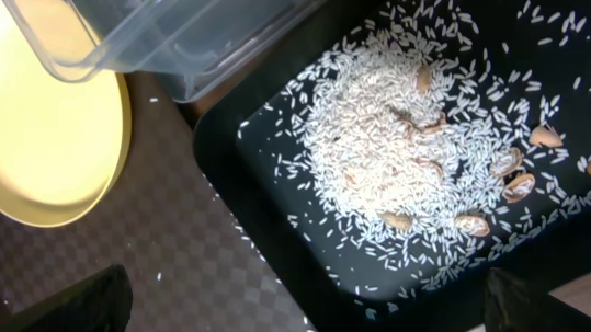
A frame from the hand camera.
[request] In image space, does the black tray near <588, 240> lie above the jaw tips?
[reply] Yes.
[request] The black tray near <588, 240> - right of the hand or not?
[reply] Yes.
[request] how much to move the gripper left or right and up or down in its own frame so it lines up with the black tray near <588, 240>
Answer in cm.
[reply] Right by 15.1 centimeters, then down by 4.1 centimeters.
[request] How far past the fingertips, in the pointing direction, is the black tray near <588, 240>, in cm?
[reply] Roughly 8.3 centimeters.
